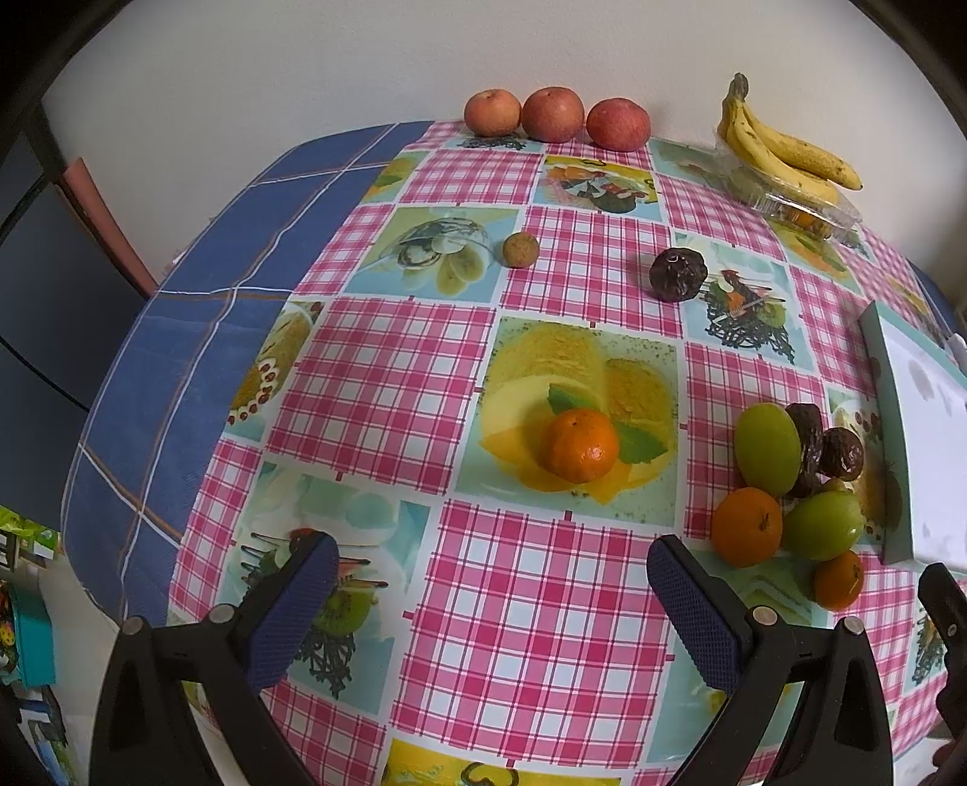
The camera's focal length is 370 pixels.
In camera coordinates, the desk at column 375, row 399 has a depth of 20.8 cm.
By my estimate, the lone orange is 15.9 cm from the camera.
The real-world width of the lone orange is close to 3.6 cm.
